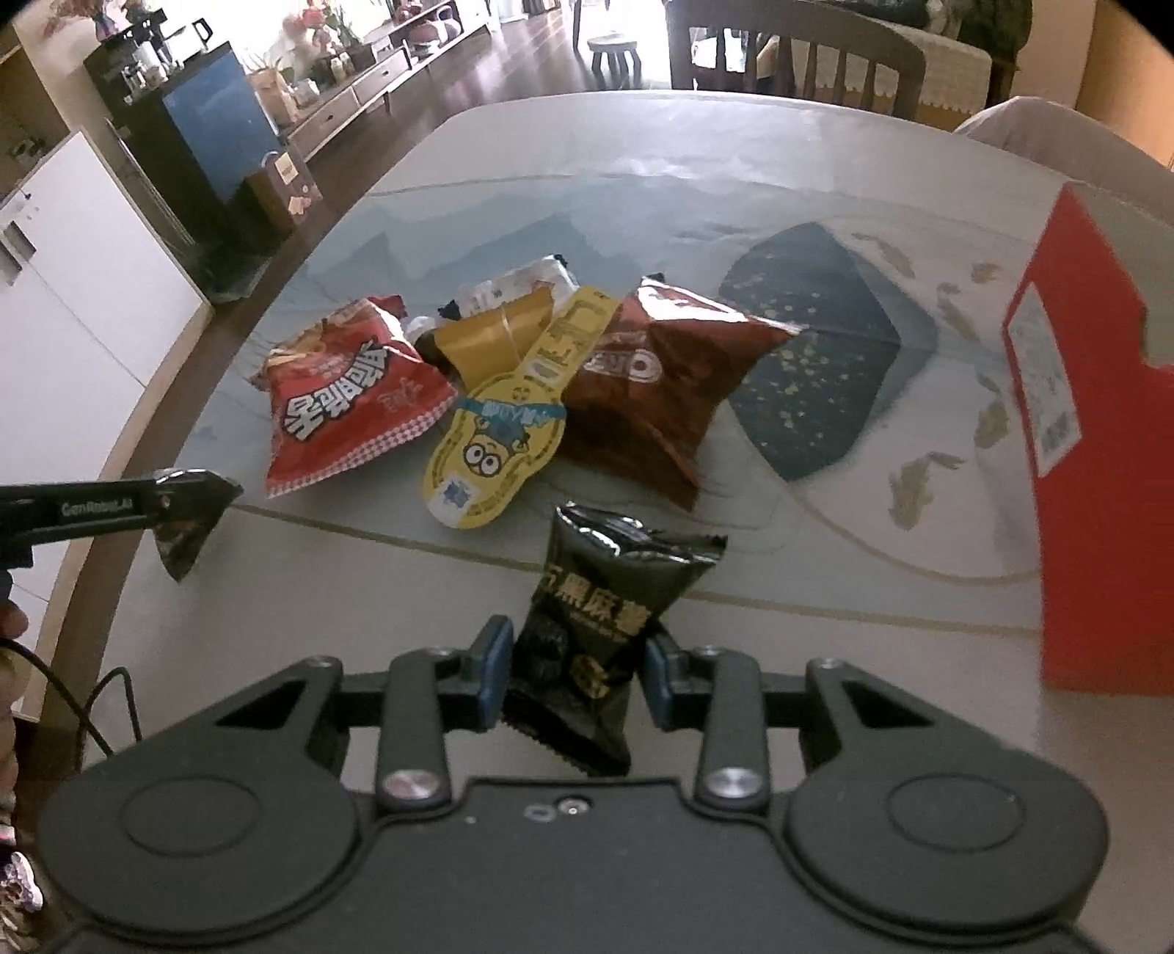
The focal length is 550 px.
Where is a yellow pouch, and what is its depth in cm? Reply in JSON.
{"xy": [492, 338], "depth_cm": 23.4}
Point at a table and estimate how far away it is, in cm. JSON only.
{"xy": [734, 169], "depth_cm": 32.8}
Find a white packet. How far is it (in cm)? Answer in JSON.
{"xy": [513, 282], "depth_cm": 27.3}
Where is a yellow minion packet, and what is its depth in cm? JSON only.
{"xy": [498, 432], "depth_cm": 22.6}
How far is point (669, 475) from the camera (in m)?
0.193
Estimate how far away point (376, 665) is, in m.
0.207
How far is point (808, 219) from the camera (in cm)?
29.2
